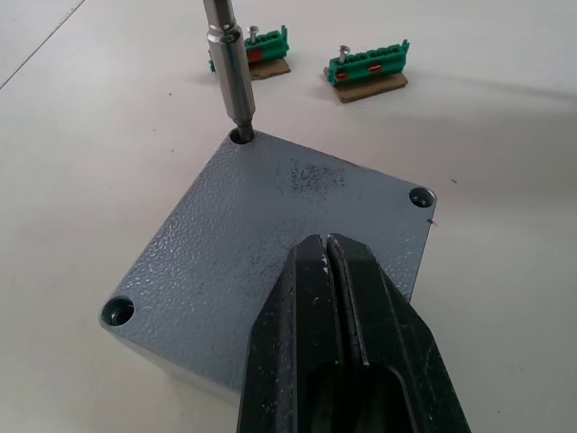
| further back: the lid at pixel (270, 227) or the spot at pixel (429, 333) | lid at pixel (270, 227) |
| proximity winner the spot at pixel (223, 34) vs the spot at pixel (272, 330) | spot at pixel (272, 330) |
| distance the spot at pixel (155, 406) to the lid at pixel (270, 227) (centimeters) | 8 |
| the spot at pixel (155, 406) depth (centimeters) | 13 |
| the spot at pixel (413, 105) camera distance (centimeters) | 22 |
